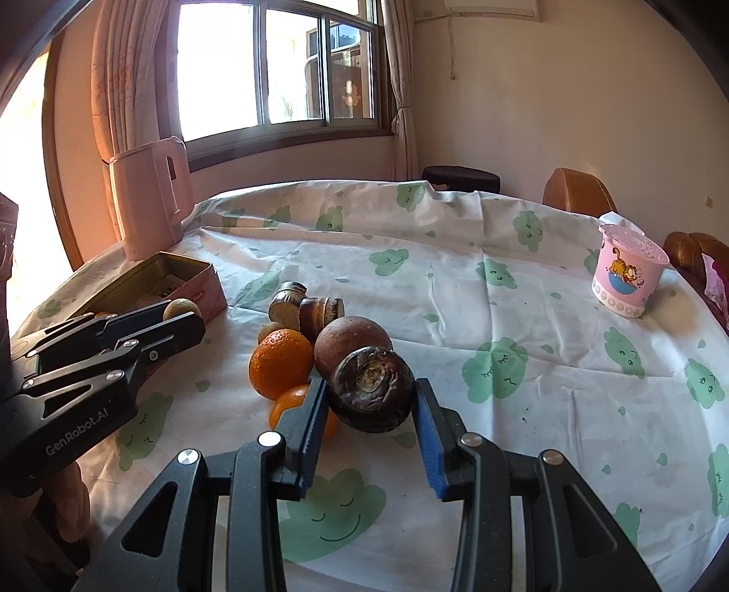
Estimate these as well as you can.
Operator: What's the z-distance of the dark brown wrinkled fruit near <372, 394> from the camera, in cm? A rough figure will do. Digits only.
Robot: 11
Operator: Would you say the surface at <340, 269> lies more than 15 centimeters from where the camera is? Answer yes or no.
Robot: Yes.
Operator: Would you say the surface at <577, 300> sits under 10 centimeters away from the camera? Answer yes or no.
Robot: No.
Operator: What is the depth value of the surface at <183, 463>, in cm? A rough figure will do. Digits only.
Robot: 6
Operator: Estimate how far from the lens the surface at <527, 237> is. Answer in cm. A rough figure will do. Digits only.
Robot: 32
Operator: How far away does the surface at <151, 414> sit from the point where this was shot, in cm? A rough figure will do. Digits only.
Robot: 15
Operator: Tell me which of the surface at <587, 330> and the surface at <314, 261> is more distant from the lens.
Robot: surface at <314, 261>
